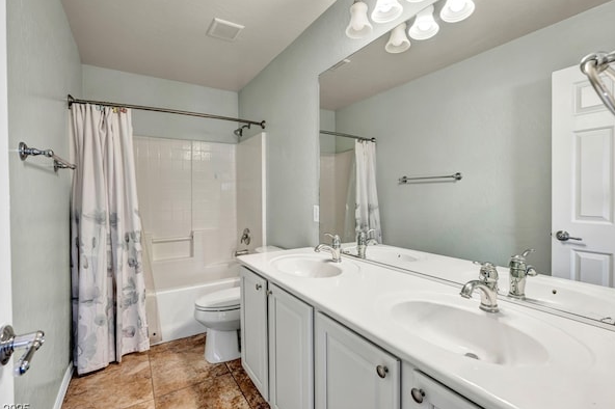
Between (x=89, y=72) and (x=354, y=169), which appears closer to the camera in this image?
(x=354, y=169)

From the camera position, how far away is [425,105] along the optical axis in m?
1.33

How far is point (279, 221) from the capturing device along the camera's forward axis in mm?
2474

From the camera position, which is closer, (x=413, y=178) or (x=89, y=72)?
(x=413, y=178)

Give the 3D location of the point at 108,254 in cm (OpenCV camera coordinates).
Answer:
(-147, 37, 210)

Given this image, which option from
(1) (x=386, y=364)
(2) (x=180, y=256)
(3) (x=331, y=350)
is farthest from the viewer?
(2) (x=180, y=256)

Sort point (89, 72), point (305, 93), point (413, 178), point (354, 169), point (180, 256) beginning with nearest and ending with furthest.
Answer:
point (413, 178) < point (354, 169) < point (305, 93) < point (89, 72) < point (180, 256)

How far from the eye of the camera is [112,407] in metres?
1.61

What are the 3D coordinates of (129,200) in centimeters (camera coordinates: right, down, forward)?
(-136, -3, 217)

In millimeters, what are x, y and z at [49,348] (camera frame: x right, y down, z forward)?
(-1274, 709, 1411)

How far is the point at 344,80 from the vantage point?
5.82ft

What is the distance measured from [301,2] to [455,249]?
167 centimetres

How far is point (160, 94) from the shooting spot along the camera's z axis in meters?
2.80

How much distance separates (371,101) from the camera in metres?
1.60

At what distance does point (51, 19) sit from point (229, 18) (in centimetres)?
96

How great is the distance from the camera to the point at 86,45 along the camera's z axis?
2148mm

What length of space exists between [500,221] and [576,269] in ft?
0.81

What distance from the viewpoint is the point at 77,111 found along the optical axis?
6.55ft

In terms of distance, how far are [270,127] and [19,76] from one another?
67.0 inches

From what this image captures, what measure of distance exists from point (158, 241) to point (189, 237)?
30 cm

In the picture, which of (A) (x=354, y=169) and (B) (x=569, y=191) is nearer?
(B) (x=569, y=191)

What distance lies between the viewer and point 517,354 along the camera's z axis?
0.84 metres

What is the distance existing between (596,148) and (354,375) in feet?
3.21
